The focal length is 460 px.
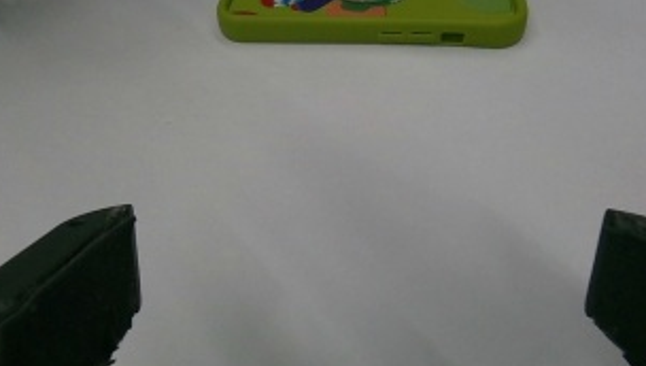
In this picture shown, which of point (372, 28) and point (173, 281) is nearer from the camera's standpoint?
point (173, 281)

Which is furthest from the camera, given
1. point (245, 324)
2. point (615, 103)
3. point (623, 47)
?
point (623, 47)

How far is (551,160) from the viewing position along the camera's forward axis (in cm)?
17.4

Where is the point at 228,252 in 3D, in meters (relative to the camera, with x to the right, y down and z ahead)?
(-0.033, 0.024, 0.160)

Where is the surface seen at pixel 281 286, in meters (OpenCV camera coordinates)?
(-0.013, 0.034, 0.150)

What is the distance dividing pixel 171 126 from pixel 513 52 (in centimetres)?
16.0

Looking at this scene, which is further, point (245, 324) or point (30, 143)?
point (30, 143)

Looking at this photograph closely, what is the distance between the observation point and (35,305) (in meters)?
0.06

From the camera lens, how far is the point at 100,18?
0.26 m

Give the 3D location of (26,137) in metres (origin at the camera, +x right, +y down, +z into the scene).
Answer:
(-0.134, -0.021, 0.206)

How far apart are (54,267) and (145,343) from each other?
0.09 m

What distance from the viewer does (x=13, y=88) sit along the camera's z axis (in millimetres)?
230

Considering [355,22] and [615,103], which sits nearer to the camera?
[615,103]

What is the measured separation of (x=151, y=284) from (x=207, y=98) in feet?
0.30

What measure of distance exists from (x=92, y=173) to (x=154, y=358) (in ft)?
0.29

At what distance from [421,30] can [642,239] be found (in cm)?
16.8

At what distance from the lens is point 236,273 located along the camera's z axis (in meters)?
0.15

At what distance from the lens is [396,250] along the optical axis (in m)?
0.15

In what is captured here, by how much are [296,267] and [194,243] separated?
0.04 metres

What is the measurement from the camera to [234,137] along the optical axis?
0.639 ft

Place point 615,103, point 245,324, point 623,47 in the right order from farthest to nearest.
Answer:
point 623,47
point 615,103
point 245,324

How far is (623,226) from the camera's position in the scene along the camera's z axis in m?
0.07

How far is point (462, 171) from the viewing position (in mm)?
174
